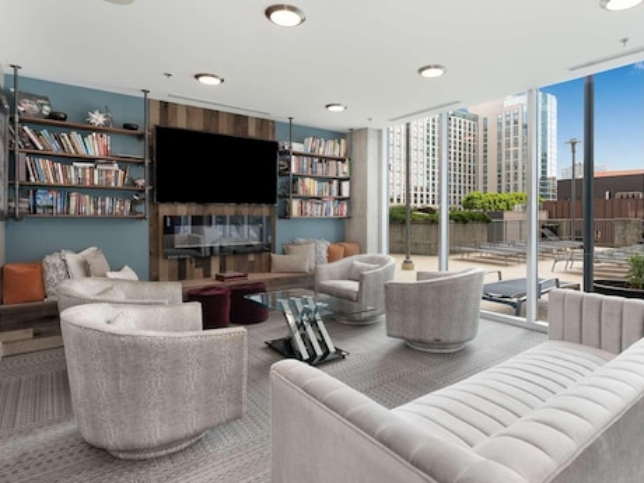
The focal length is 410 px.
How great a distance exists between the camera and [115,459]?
2.33 m

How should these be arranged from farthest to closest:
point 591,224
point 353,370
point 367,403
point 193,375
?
point 591,224 → point 353,370 → point 193,375 → point 367,403

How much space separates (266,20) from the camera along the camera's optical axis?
2991 mm

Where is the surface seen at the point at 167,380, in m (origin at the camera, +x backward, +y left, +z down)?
(-2.18, 0.76, 0.69)

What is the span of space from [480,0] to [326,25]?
1.12 metres

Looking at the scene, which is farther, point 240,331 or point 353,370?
point 353,370

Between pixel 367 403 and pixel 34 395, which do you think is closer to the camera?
pixel 367 403

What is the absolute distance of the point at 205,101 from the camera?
17.6ft

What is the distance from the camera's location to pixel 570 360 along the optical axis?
89.3 inches

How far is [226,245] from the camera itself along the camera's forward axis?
5.94 meters

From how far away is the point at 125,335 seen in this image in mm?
2109

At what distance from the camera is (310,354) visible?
143 inches

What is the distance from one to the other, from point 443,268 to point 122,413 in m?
4.53

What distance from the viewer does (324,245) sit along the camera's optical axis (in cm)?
639

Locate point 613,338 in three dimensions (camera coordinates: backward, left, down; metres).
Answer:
(-2.39, -1.78, 0.59)

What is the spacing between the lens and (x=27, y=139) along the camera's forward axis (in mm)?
4458

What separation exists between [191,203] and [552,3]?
4.60m

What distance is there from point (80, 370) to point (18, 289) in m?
2.44

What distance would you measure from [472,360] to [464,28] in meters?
2.74

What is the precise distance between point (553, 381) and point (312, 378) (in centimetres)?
138

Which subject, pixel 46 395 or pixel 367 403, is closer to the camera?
pixel 367 403

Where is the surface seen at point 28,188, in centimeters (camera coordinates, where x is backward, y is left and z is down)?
(-457, 303, -57)

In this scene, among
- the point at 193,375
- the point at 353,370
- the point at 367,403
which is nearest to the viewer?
the point at 367,403
